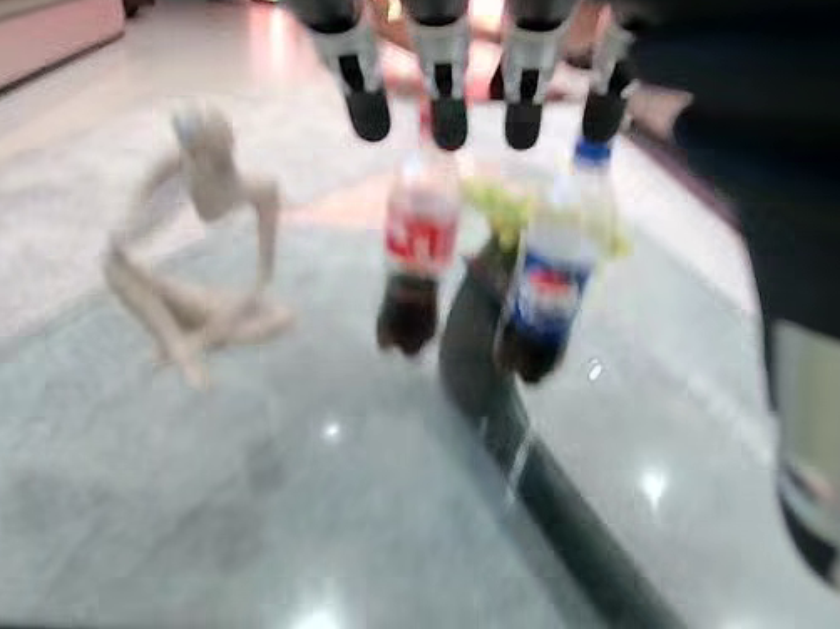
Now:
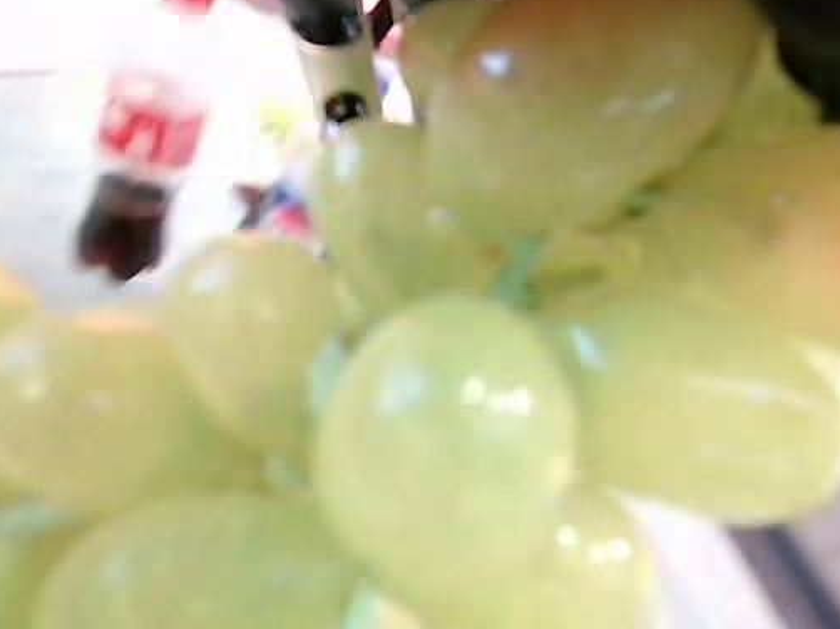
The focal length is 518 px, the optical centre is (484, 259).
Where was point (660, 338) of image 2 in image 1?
out of view
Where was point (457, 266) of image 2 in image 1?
out of view
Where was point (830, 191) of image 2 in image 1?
out of view
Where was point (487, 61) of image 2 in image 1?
out of view
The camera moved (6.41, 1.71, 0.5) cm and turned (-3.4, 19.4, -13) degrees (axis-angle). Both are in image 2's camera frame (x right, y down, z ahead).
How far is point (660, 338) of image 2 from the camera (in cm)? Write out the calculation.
Match in image 1: out of view, so can't triangulate
Depth ≈ 7.6 cm
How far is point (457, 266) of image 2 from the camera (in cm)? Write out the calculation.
Match in image 1: out of view, so can't triangulate
Depth ≈ 8.2 cm
